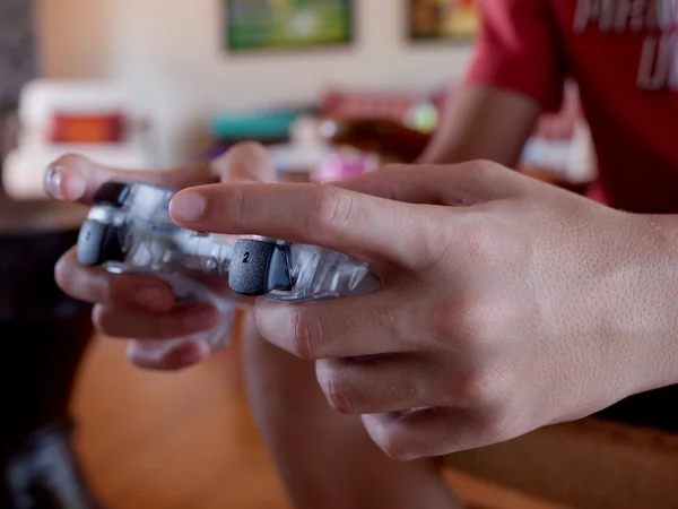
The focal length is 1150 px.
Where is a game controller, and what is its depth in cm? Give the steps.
Location: (210, 258)
Edge pixels: (81, 226), (377, 287)
Apparent size = sqrt((377 - 81)^2 + (287 - 226)^2) = 302 px
Actual size: about 11.5 cm
Depth = focal length * actual size / apparent size = 1150 * 11.5 / 302 = 43.8 cm
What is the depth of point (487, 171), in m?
0.406
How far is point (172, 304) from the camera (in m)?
0.483
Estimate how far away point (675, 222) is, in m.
0.404
